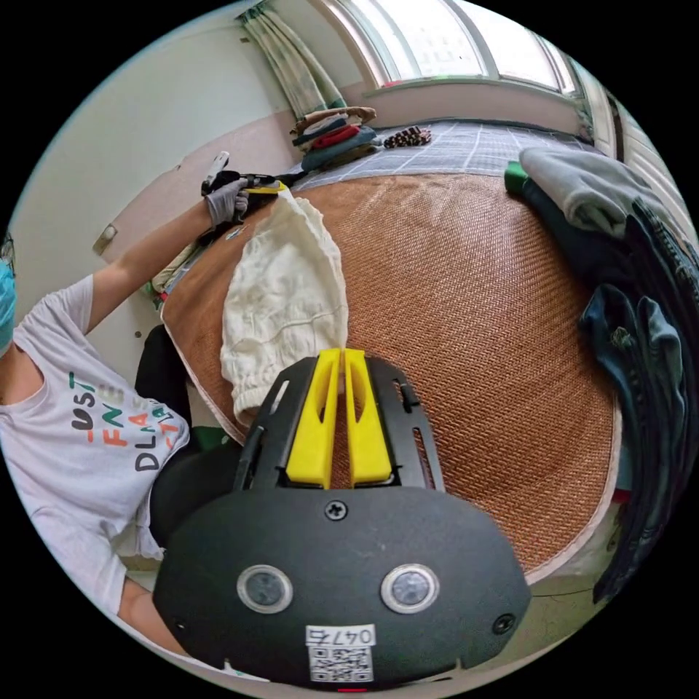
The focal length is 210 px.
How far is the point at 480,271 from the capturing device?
279 millimetres

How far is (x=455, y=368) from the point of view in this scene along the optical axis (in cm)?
23.2

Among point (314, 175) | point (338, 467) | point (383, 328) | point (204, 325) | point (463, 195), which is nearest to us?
point (338, 467)

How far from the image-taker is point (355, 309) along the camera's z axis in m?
0.335

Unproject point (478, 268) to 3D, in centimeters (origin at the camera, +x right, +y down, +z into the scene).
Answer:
(20.8, -14.6, 28.4)

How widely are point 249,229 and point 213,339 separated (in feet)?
2.247

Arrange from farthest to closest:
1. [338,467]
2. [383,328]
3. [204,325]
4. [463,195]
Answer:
1. [204,325]
2. [463,195]
3. [383,328]
4. [338,467]

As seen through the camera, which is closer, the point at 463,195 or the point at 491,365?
the point at 491,365

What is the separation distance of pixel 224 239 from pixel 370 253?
1.049 meters

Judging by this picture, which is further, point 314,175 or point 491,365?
point 314,175

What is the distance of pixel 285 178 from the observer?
93.7 cm

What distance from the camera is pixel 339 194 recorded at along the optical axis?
636mm

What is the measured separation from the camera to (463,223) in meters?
0.344

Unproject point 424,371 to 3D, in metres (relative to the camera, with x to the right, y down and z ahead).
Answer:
(0.090, 0.018, 0.244)

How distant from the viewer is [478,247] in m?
0.303

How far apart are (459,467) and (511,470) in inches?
2.36

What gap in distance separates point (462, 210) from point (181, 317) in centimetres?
98.6

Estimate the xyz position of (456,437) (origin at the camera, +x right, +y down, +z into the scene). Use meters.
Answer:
(0.113, 0.087, 0.197)

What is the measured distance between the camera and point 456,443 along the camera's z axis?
0.194 m

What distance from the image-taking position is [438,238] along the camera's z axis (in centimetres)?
35.1

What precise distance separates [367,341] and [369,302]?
7.6cm

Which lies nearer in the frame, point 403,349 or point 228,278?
point 403,349

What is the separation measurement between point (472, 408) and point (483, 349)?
0.076m
